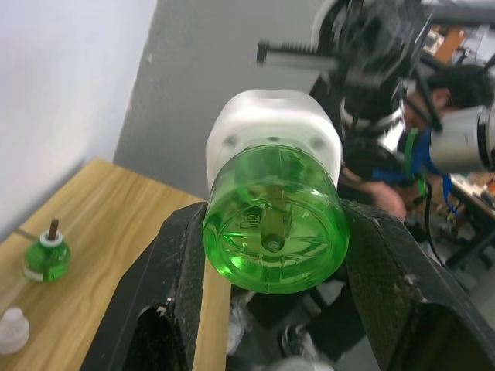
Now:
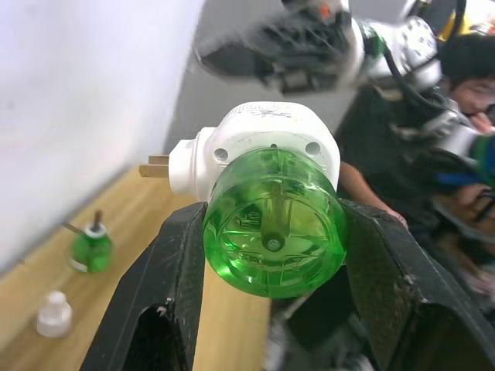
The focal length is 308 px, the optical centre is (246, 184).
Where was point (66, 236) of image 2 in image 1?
[19, 244]
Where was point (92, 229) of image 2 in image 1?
[48, 237]
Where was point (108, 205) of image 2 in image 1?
[63, 209]
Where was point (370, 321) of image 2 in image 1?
on the gripper
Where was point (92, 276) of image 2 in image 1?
[49, 285]
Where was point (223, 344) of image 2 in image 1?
hidden
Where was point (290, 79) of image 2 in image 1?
moved
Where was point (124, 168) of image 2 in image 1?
[78, 164]
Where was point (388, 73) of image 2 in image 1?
moved
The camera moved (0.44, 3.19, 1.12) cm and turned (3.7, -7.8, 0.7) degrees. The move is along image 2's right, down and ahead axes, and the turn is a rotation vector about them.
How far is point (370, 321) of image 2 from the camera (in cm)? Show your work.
Match in image 1: it moves with the camera, so can't triangulate
Depth by eye ≈ 7.3 cm
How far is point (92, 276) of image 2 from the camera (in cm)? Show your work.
Match in image 1: (49, 285)
Lens distortion: small
Corrected for the turn = (49, 285) rotated by (-3.7, 7.8, -0.7) degrees = (101, 301)
Disparity in y = 301 − 276 = 25 px
Pixels from centre = 301 − 184 = 117 px
Depth = (focal length × move down − pixels from centre × move ahead) ÷ disparity = (308 × 3.19 − 117 × 1.12) ÷ 25 = (982.52 − 131.04) ÷ 25 = 851.48 ÷ 25 = 34.1 cm
